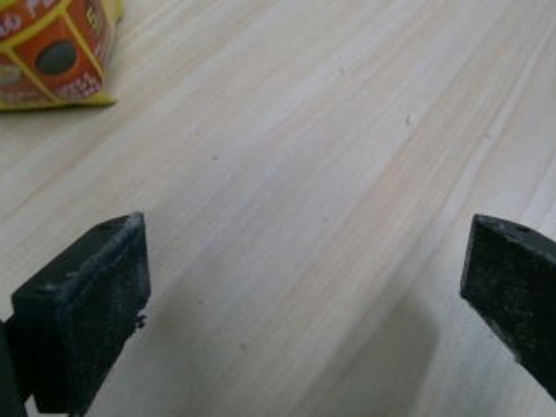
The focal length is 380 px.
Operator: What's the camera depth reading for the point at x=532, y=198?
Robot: 13.0 cm
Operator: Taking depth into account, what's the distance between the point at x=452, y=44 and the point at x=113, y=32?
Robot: 13.6 cm
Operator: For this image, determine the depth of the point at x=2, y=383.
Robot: 4.7 cm
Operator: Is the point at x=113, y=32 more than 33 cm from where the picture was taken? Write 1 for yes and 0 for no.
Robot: 0
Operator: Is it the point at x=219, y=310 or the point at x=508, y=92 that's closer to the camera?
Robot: the point at x=219, y=310
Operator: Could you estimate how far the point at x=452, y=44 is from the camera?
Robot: 16.0 cm
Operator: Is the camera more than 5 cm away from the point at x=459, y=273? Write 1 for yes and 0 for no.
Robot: 1
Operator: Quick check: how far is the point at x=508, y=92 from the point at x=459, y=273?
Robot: 8.2 cm
